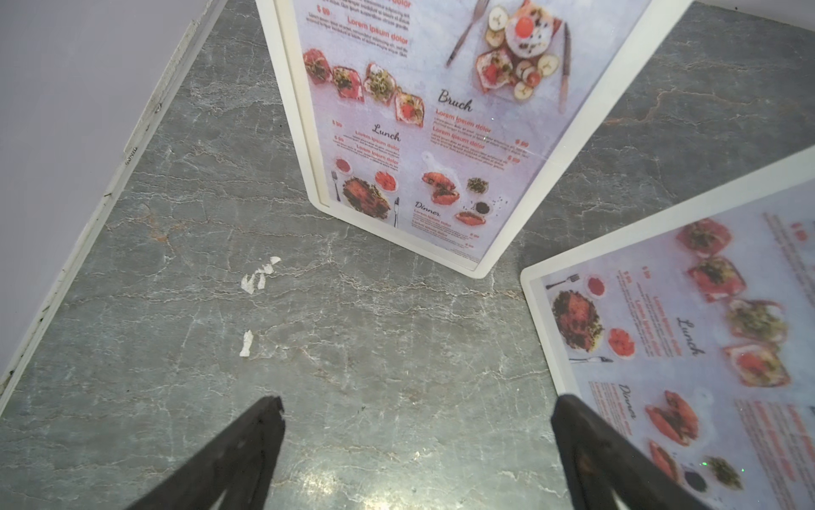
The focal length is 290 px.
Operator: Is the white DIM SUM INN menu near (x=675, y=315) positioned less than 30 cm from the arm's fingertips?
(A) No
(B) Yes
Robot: B
